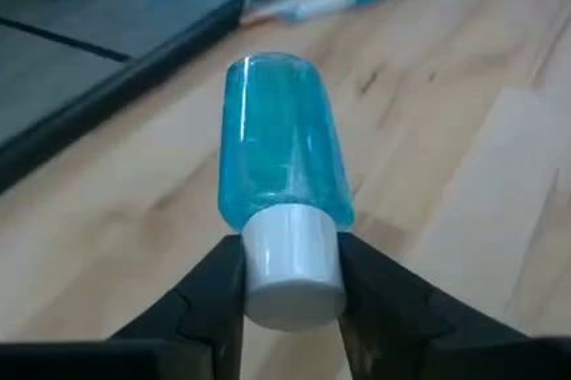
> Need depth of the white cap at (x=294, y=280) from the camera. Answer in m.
0.086 m.
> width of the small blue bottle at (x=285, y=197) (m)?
0.033 m.
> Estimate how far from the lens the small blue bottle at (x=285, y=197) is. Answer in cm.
10.0 cm.
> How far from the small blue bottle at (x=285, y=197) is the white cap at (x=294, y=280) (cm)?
2.2 cm.
